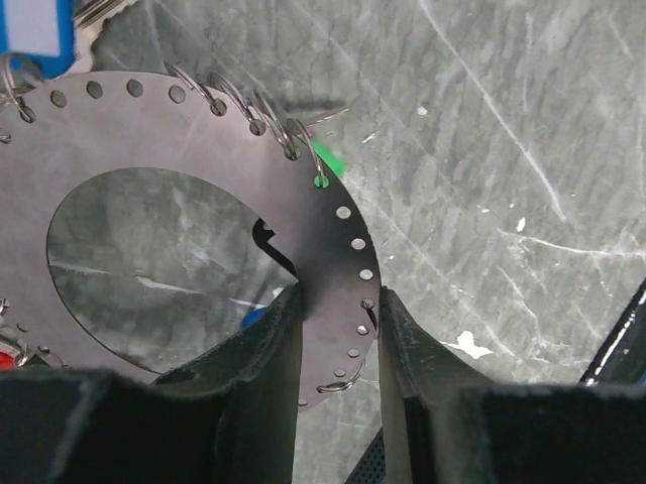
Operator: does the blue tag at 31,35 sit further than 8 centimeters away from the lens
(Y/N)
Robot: Y
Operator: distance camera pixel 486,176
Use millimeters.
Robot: 225
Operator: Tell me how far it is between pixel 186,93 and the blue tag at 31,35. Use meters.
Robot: 0.077
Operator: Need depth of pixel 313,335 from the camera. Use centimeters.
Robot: 15.0
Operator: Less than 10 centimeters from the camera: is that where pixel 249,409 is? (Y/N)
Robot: Y
